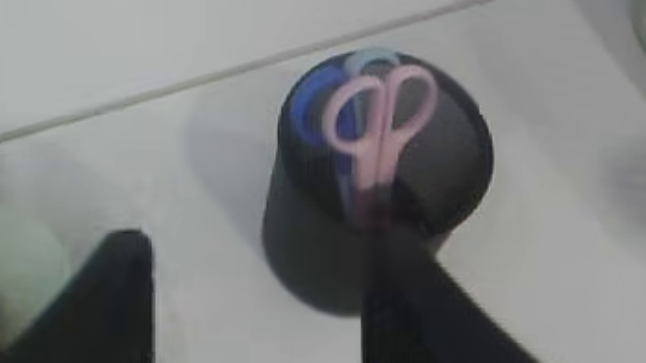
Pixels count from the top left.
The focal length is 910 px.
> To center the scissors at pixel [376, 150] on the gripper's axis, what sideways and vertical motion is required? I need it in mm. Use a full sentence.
The sideways and vertical offset from the gripper's axis to the scissors at pixel [376, 150] is 49 mm to the right and 94 mm down.
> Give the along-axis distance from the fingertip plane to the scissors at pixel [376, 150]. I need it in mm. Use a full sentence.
Measured along the approach axis, the fingertips are short of the scissors at pixel [376, 150] by 226 mm.
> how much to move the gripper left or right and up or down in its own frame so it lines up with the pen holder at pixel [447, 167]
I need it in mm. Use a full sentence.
In the gripper frame, pointing the fingers straight at the pen holder at pixel [447, 167] calls for a shift of 77 mm to the right and 99 mm down.
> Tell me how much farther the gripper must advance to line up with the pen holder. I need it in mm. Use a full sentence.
The approach depth from the fingertips to the pen holder is about 221 mm.
